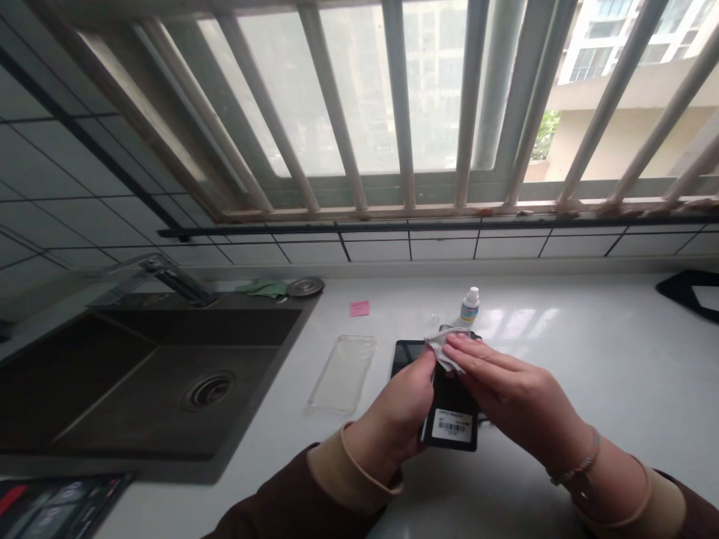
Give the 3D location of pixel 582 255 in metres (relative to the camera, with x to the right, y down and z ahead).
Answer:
(0.511, -0.042, 0.456)

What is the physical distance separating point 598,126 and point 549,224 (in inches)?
8.21

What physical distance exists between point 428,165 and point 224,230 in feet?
1.627

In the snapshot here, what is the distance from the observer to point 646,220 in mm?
363

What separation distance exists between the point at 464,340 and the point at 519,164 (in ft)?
1.306

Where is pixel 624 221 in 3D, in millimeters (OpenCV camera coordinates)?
(525, -129, 377)

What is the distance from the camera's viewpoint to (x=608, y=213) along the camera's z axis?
1.216 ft

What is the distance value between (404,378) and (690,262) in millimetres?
696

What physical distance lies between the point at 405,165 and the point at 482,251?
288 mm

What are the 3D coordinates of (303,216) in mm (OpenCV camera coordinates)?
(-109, -147, 542)

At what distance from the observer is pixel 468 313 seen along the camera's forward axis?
0.407 m

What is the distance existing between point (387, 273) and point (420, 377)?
373mm

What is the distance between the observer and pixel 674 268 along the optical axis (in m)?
0.391

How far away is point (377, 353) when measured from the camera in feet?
1.384

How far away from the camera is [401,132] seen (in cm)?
37.4

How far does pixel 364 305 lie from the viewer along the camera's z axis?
534 millimetres

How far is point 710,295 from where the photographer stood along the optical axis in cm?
31.6

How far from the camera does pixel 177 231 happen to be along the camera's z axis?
0.625m
